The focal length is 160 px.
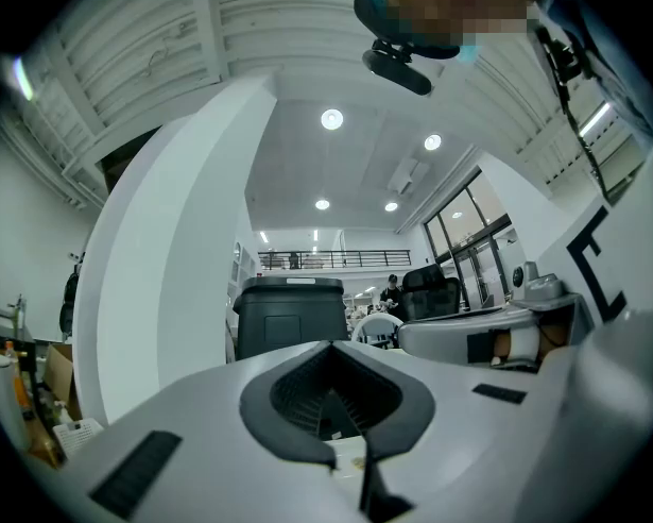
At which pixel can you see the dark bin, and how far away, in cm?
(289,313), 66.6 cm

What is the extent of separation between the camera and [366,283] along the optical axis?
6153 millimetres

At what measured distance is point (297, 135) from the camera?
11.698 feet

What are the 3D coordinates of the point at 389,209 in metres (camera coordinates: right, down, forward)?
(2.517, -2.089, 6.042)

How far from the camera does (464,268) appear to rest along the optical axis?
4.421 metres

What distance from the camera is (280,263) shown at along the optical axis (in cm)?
598.9

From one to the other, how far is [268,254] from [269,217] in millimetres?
1495

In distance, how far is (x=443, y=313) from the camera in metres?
0.899

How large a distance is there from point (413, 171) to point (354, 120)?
102.24 inches

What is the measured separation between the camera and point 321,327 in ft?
2.251

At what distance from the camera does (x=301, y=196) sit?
211.04 inches

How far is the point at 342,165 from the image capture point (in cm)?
444.0

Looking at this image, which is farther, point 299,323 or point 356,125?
point 356,125

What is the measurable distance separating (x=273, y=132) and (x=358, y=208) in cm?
395.4

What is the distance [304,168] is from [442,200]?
483.3cm

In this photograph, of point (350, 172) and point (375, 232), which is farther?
point (375, 232)

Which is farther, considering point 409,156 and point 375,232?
point 375,232

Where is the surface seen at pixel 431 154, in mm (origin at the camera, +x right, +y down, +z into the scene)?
(3307, -3409, 3977)
